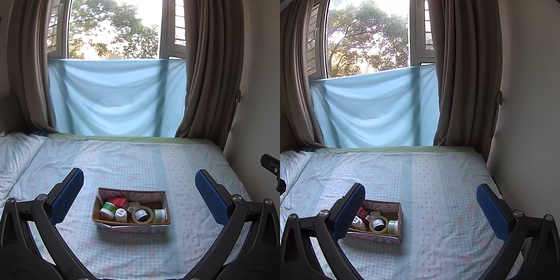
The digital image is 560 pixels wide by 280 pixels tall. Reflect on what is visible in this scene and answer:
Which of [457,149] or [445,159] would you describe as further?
[457,149]

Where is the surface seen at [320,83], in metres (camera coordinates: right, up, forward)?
(-0.978, 0.582, 0.944)

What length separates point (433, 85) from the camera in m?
1.03

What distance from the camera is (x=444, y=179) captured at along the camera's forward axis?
0.77 meters

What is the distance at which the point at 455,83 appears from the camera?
2.616ft

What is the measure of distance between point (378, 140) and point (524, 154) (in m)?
1.25

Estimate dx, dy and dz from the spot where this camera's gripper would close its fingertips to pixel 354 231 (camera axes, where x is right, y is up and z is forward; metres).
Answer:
(-0.277, -0.335, 0.276)

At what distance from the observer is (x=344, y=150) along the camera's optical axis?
3.386 ft

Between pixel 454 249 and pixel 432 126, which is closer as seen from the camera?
pixel 454 249

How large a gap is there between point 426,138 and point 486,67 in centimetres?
84.7

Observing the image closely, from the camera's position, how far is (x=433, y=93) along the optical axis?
3.502 ft

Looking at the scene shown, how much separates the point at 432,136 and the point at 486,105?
1.945 feet

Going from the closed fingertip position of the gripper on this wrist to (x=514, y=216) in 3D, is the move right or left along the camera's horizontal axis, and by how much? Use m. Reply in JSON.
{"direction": "right", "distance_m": 0.064}

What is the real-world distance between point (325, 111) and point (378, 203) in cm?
115.4

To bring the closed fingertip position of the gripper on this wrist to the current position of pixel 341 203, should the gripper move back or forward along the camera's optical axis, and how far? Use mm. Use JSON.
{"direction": "back", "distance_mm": 51}

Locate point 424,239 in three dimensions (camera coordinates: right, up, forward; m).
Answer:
(0.020, -0.440, 0.468)

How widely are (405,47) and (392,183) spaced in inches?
41.48

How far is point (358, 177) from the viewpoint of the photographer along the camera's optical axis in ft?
2.59

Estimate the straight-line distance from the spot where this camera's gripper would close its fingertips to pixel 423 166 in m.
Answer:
0.76

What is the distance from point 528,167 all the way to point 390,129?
1150 mm

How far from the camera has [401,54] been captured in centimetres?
94.0

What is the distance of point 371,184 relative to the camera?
74.1cm

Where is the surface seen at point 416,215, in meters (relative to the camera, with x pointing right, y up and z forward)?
(-0.020, -0.371, 0.580)

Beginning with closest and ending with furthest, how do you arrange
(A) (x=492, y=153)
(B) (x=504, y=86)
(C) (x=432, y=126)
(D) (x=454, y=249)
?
(D) (x=454, y=249), (B) (x=504, y=86), (A) (x=492, y=153), (C) (x=432, y=126)

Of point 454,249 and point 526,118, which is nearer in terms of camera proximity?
point 454,249

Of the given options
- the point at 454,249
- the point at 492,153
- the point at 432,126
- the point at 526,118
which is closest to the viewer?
the point at 454,249

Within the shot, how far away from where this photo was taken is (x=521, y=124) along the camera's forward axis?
2.100 feet
